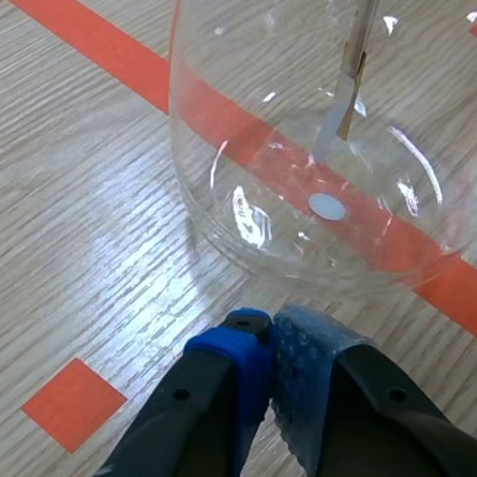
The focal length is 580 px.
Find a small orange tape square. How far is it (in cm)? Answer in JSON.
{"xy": [73, 403], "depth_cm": 15.2}
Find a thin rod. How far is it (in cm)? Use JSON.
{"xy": [367, 22], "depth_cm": 13.0}
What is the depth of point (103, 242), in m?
0.178
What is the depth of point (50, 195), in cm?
18.7
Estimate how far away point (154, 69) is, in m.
0.217
